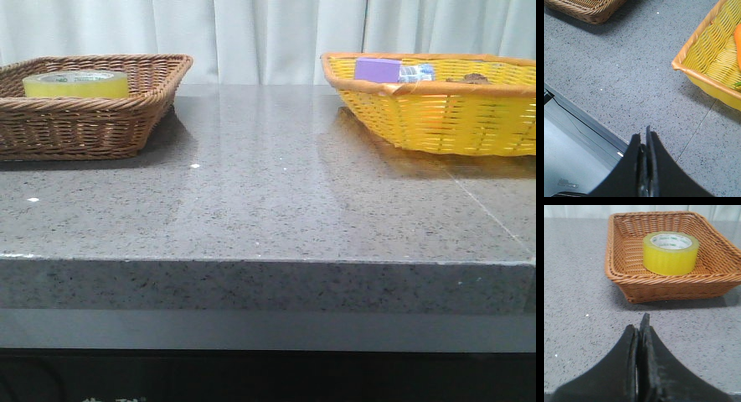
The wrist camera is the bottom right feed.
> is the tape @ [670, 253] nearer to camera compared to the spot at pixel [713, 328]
No
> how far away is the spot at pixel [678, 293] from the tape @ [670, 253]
My estimate is 8.1cm.
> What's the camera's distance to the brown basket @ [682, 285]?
It's about 29.6cm away.
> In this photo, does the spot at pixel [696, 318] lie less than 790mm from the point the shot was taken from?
Yes
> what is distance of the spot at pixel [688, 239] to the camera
Maybe 41.1cm.
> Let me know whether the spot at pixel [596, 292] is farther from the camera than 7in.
Yes
